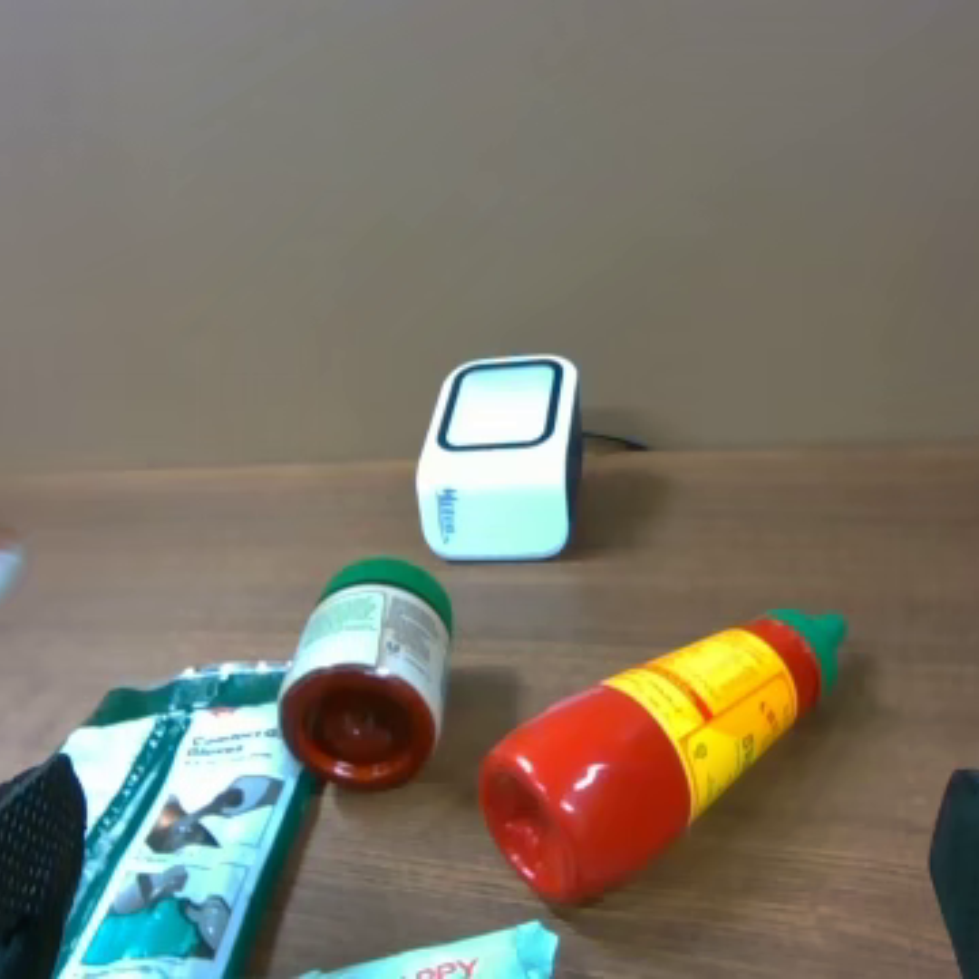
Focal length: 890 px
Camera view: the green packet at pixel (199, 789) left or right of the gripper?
left
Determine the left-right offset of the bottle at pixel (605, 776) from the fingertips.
1.2 inches to the right
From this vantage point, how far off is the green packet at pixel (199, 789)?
14.1 inches
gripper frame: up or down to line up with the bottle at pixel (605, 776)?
down
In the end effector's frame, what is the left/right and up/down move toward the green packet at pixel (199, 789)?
5.0 inches to the left, then 7.4 inches down
